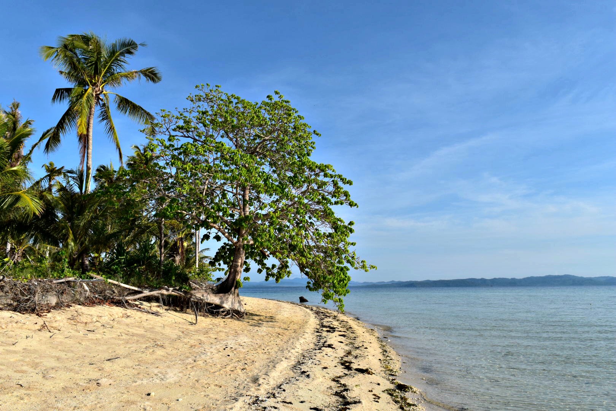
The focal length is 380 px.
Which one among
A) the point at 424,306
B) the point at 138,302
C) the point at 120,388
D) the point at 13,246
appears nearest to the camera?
the point at 120,388

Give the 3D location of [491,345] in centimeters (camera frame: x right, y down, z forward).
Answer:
(652, 496, 1342)

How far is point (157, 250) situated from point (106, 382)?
21.6 m

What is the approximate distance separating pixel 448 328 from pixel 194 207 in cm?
1321

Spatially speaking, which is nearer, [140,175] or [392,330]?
[140,175]

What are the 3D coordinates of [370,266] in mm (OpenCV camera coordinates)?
(2239, 2172, 13461)

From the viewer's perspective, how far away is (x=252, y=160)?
1274cm

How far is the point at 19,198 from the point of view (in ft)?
35.4

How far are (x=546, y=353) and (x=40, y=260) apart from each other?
17522 mm

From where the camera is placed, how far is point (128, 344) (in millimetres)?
7965

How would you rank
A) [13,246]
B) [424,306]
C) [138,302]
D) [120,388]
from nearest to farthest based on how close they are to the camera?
1. [120,388]
2. [138,302]
3. [13,246]
4. [424,306]

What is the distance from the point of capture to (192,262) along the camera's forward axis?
29.5 metres

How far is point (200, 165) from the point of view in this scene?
1227cm

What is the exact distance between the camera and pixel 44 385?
5051 millimetres

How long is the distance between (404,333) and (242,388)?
12.0m

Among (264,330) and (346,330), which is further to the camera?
(346,330)

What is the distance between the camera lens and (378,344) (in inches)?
503

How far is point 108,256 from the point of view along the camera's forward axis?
55.7ft

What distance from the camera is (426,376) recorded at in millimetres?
8875

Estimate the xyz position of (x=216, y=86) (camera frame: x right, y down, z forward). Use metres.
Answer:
(-3.59, -4.66, 14.80)

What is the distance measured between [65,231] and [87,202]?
126 cm

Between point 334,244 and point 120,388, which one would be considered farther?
point 334,244

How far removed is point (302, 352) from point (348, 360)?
122 centimetres
